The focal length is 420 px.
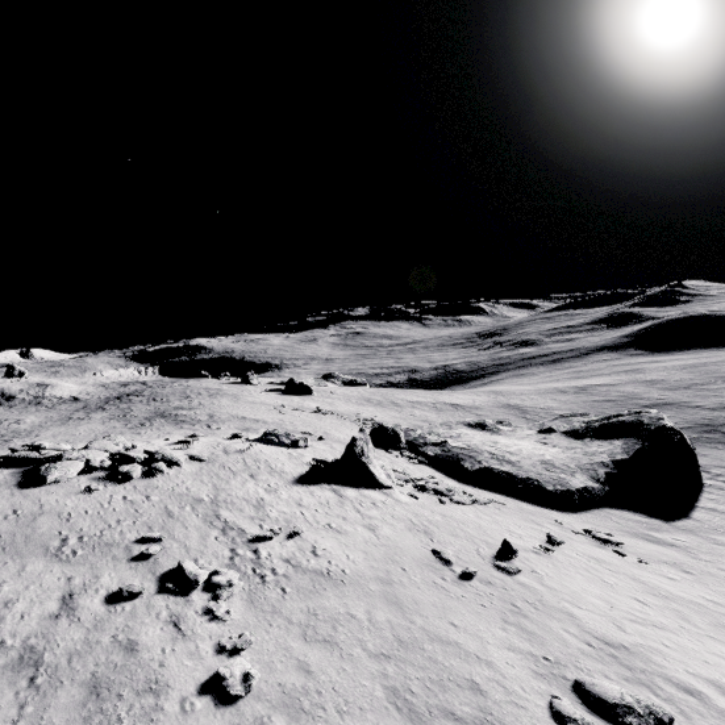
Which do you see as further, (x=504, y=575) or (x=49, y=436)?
(x=49, y=436)

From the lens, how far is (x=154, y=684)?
31.1 feet

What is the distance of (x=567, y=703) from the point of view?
1048 centimetres

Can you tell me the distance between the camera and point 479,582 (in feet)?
51.0

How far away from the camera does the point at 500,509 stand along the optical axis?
25443 mm

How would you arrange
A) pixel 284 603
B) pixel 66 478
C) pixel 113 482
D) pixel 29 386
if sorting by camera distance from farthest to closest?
pixel 29 386, pixel 113 482, pixel 66 478, pixel 284 603

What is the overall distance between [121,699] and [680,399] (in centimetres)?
7553

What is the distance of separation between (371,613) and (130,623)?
661 centimetres

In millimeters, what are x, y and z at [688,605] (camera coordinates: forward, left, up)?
(16379, -12305, -9209)

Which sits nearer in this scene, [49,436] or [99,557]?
[99,557]

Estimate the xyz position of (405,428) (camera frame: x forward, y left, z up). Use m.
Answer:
(42.48, -4.31, -6.65)

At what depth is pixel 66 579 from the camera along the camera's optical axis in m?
12.2

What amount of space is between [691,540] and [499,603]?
1699cm

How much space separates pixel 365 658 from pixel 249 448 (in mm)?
16523

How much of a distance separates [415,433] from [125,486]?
28.0 metres

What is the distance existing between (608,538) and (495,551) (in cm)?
812

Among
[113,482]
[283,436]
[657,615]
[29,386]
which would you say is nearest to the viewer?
[657,615]

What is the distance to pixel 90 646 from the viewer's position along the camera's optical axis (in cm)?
1027

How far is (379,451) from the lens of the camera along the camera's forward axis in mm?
35654

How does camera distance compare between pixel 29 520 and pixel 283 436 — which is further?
pixel 283 436

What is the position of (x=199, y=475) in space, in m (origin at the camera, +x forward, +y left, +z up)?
(20.54, 7.95, -5.53)

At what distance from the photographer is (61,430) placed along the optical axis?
39865mm

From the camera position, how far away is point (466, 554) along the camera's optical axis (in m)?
17.6
